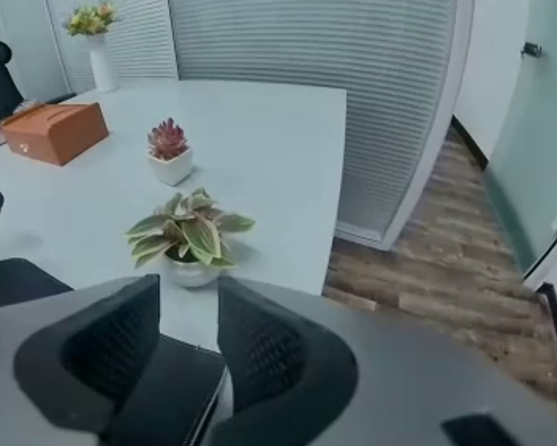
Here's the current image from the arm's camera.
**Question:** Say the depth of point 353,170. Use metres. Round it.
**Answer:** Around 1.06 metres

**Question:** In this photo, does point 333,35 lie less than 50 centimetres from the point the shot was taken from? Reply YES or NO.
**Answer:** NO

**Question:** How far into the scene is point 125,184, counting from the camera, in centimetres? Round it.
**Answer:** Around 30 centimetres

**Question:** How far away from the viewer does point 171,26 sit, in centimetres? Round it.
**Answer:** Around 73 centimetres

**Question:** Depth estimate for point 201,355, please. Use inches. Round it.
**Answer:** Around 7 inches

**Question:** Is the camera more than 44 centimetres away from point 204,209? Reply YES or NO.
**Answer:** NO

